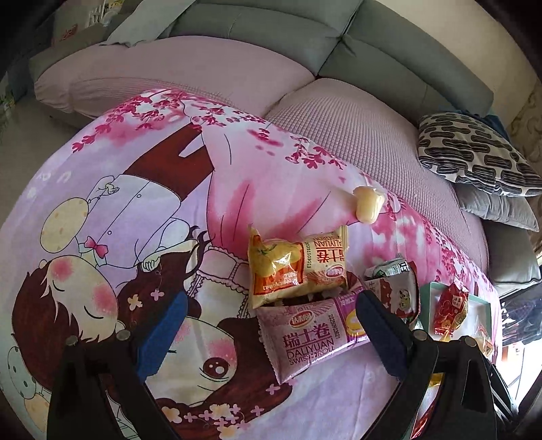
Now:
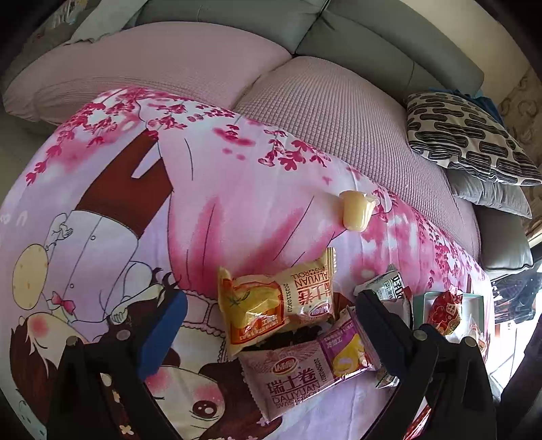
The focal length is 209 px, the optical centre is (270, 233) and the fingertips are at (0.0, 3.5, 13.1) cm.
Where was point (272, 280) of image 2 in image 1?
[294, 241]
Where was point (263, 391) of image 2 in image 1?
[278, 347]
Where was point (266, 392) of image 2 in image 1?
[281, 348]
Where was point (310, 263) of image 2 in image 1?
[327, 234]
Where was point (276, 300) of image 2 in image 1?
[298, 254]
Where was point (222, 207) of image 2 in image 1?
[254, 188]
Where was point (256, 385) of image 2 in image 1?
[272, 340]
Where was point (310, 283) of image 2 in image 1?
[327, 246]
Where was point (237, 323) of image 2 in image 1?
[262, 272]
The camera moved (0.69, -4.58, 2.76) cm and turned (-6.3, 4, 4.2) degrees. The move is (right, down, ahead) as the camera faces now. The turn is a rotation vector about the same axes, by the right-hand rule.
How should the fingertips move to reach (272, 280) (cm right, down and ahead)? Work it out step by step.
Match in image 1: (294, 241)
Lens distortion: small
Corrected for the turn = (294, 241) rotated by (6.3, -4, -4.2) degrees = (279, 217)
Disparity in y = 217 − 280 = -63 px
Pixels from centre = 217 − 233 = -16 px
Depth = (focal length × move down − pixels from centre × move ahead) / disparity = (209 × (-4.58) − (-16) × 2.76) / (-63) = (-957.22 − (-44.16)) / (-63) = -913.06 / (-63) = 14.5 cm
Right of the camera = (x − centre x) × depth / focal length = (272 − 270) × 14.5 / 209 = 0.1 cm
Down from the camera = (y − centre y) × depth / focal length = (280 − 233) × 14.5 / 209 = 3.3 cm
From the fingertips = (right, down, depth) − fingertips = (0.1, 3.3, 14.5) − (0.0, 3.5, 13.1) = (0.1, -0.2, 1.4) cm
Would the fingertips close on that exact spot? maybe
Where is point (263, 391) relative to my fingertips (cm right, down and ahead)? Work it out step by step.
Match in image 1: (278, 347)
Lens distortion: too large to triangulate
Estimated depth ≈ 11.6 cm
Right of the camera ≈ -0.5 cm
Down from the camera ≈ 11.1 cm
From the fingertips = (right, down, depth) − fingertips = (-0.5, 11.1, 11.6) − (0.0, 3.5, 13.1) = (-0.5, 7.6, -1.5) cm
Would the fingertips close on that exact spot? no
